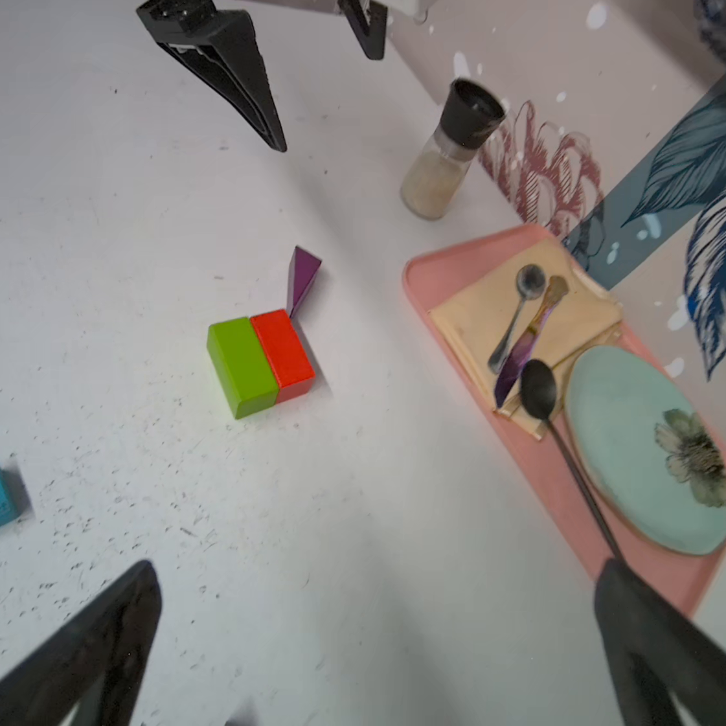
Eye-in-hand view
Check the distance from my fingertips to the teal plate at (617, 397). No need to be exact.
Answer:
about 45 cm
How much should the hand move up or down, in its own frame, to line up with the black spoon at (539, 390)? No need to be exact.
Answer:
down: 15 cm
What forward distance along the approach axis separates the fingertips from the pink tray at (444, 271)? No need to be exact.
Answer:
about 40 cm
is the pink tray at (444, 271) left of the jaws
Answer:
no
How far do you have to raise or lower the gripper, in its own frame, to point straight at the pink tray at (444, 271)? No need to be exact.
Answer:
down: 7 cm
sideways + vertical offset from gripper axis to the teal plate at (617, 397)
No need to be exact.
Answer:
right: 25 cm, down: 18 cm
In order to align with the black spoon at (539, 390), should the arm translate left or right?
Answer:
right
